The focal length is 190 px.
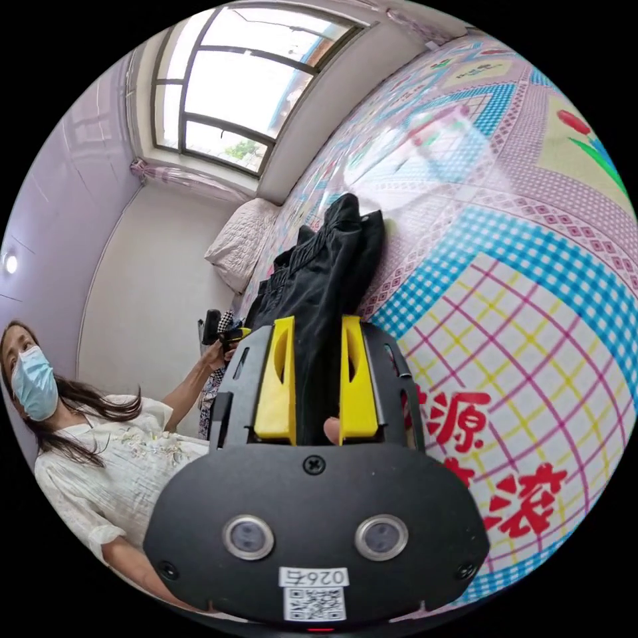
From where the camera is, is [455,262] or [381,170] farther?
[381,170]

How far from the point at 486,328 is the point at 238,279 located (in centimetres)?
237.6

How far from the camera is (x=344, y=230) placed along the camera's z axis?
201mm

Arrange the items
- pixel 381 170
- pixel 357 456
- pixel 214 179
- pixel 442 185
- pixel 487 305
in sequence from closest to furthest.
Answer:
pixel 357 456 → pixel 487 305 → pixel 442 185 → pixel 381 170 → pixel 214 179

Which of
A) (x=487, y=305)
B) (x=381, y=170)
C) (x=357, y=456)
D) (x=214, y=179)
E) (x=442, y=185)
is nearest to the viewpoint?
(x=357, y=456)

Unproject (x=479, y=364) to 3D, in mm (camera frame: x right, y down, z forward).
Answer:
(96, 23, 87)

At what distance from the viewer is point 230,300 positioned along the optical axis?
95.46 inches

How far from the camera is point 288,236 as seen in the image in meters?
0.838

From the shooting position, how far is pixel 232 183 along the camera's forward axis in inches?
73.24

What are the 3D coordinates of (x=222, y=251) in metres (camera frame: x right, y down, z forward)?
(-1.123, -0.865, 1.940)

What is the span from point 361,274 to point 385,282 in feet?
0.084

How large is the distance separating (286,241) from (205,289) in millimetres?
1979

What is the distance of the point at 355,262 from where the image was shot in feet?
0.614

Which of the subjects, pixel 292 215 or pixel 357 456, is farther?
pixel 292 215

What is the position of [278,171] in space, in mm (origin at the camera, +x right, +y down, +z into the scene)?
(-437, -1687, 1635)

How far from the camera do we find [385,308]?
174 millimetres

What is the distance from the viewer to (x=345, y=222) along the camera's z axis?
0.201 m

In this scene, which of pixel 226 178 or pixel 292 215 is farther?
pixel 226 178

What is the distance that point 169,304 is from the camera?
2029 millimetres

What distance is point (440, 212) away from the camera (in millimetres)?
140

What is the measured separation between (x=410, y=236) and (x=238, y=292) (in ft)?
8.532

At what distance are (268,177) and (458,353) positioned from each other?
96.71 inches

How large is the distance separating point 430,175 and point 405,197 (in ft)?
0.147
